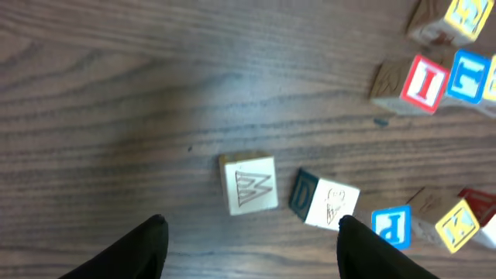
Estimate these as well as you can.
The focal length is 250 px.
lateral gap from the gripper to the white-and-red printed wooden cube near 408,89:
right 10.1 cm
the O-faced cube near 322,201 depth value:
15.4 cm
the blue block near 470,64 from fingertips, gripper axes:
right 14.7 cm / up 4.5 cm / forward 10.0 cm
TCP lateral offset to the O-faced cube near 322,201:
right 4.6 cm
wrist image vertical delta from the tool axis to the white-and-red printed wooden cube near 408,89:
up 3.2 cm
